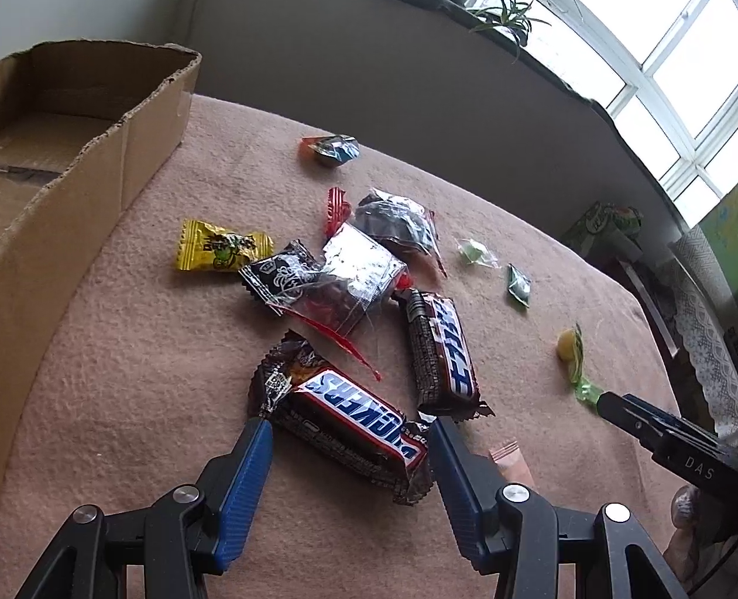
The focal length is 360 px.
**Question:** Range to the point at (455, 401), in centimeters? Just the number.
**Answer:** 15.9

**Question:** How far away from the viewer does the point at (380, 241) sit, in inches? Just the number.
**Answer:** 8.1

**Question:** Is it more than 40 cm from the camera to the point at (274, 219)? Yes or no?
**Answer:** No.

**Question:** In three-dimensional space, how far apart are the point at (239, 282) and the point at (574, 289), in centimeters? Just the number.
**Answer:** 33.4

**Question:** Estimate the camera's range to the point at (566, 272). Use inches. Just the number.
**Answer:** 14.1

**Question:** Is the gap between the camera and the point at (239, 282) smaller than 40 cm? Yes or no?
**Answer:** Yes.

